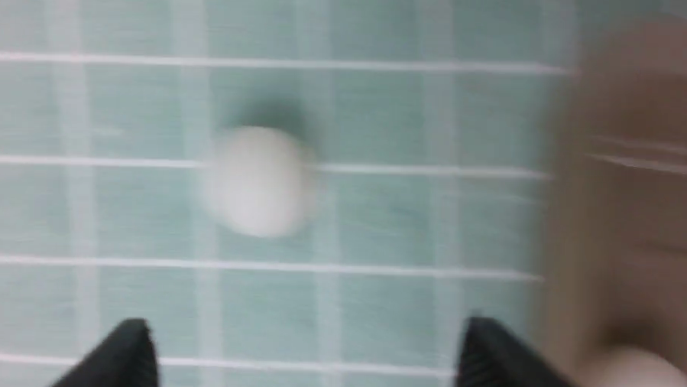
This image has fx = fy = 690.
What depth does the camera see the surface at (x=319, y=40) at?
A: 10 inches
B: 7 inches
-> A
From this vantage point, how far off is the surface at (x=203, y=129)?
A: 10 inches
B: 7 inches
-> A
Is the surface at (x=507, y=243) more distant from the camera than 30 inches?
A: No
B: Yes
-> A
In this picture, how far from the camera is the surface at (x=377, y=242)?
A: 47 inches
B: 100 inches
C: 11 inches
D: 22 inches
-> C
Would you say the surface at (x=303, y=237) sits under 6 inches away from the camera?
A: Yes
B: No
-> B
Determine whether the surface at (x=287, y=86) is located at a distance greater than 4.5 inches from the camera.
A: Yes
B: No
-> A
Along the viewing direction, how far away is the surface at (x=203, y=200)?
A: 10 inches
B: 7 inches
-> A
